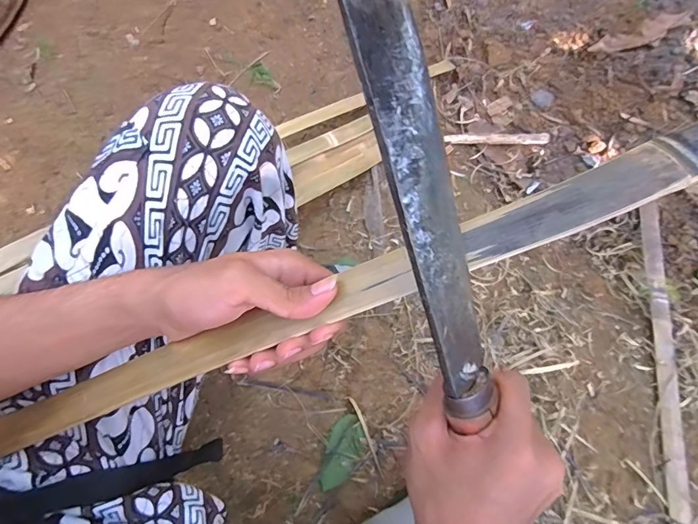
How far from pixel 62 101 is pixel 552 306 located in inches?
43.55

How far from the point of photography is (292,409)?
748 millimetres

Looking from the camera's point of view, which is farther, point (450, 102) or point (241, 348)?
point (450, 102)

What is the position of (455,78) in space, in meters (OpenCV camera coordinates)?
(0.246, -0.426, 0.995)

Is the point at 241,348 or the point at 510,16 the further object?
the point at 510,16

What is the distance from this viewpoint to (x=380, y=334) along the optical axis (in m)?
0.786

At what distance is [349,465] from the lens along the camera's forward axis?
28.76 inches

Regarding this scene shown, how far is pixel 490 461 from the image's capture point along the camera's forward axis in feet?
0.762

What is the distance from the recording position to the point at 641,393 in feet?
2.534

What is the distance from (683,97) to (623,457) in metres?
0.747

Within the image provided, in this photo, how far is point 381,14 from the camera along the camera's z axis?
0.168 m

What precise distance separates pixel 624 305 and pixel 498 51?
0.644m

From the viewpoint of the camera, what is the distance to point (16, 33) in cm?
100.7

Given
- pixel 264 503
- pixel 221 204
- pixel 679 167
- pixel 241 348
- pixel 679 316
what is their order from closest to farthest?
pixel 679 167 → pixel 241 348 → pixel 221 204 → pixel 264 503 → pixel 679 316

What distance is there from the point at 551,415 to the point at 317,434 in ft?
1.327

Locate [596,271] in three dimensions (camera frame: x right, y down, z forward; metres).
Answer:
(0.517, 0.020, 0.897)

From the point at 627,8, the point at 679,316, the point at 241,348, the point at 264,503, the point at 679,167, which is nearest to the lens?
the point at 679,167

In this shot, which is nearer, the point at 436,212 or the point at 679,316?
the point at 436,212

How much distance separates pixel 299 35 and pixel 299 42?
0.066 ft

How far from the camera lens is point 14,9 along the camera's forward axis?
1.006 meters

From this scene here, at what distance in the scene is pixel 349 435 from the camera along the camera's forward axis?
2.421 ft

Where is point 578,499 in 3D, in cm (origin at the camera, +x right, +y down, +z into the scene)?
(38.1, 39.4, 71.4)

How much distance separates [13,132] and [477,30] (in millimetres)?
1092
